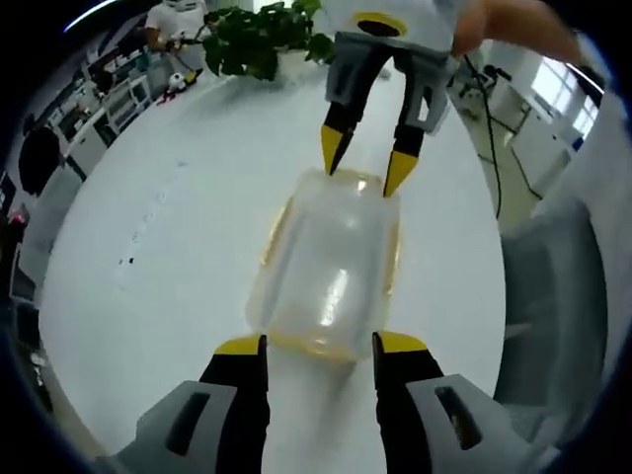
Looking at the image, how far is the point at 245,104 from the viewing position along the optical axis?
42.3cm

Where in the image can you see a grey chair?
[562,296]

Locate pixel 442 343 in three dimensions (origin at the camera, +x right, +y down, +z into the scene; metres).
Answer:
(0.147, 0.127, 0.197)

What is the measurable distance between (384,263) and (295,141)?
254mm

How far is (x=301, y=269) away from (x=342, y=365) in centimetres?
11.9

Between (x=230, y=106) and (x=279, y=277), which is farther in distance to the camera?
(x=230, y=106)

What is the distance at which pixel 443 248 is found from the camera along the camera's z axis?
253 mm

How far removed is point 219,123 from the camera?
1.262ft

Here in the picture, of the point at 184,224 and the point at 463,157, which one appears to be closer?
the point at 184,224

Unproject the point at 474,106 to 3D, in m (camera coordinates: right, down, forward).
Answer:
(2.494, -2.134, 2.190)

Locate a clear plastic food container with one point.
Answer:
(326, 268)

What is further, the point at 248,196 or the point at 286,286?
the point at 248,196

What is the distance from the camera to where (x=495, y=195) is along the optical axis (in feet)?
4.41

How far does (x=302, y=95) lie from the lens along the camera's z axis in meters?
0.44

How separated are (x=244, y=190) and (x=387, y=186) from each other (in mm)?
212

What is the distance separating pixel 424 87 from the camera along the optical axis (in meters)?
0.10

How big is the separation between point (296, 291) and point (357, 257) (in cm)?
8.2

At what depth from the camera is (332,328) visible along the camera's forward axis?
0.21m

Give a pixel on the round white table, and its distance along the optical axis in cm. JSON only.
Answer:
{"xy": [167, 227], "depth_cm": 26.3}

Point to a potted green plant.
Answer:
(252, 39)

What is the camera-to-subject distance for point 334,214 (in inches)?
10.75
